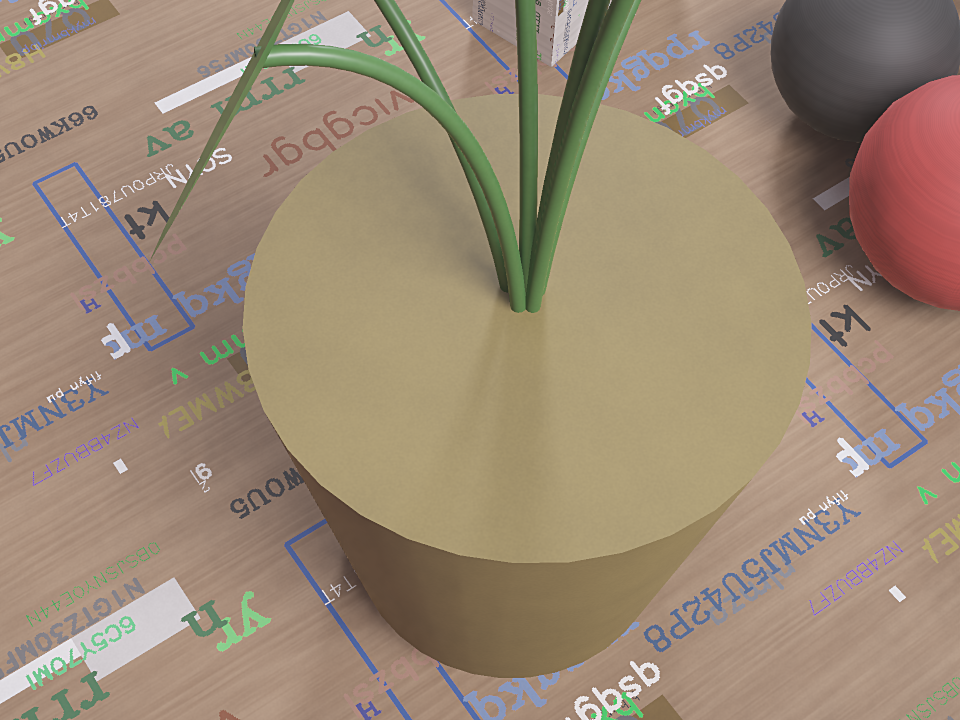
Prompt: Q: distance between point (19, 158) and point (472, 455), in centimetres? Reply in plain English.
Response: As the crow flies, point (19, 158) to point (472, 455) is 27.9 centimetres.

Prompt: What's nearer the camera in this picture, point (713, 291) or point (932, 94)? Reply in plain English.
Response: Weighing point (713, 291) against point (932, 94) for camera distance, the nearer is point (713, 291).

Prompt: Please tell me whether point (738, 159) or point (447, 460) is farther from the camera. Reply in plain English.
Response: Checking point (738, 159) against point (447, 460), the farther from the camera turns out to be point (738, 159).

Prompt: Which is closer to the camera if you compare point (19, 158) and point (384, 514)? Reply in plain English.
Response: Between point (384, 514) and point (19, 158), the nearer to the camera turns out to be point (384, 514).

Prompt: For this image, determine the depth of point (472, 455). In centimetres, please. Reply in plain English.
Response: Looking through the camera, point (472, 455) is about 33.9 centimetres away.

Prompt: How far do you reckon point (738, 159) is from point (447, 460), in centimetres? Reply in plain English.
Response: Taking depth into account, point (738, 159) and point (447, 460) are 25.5 centimetres apart.

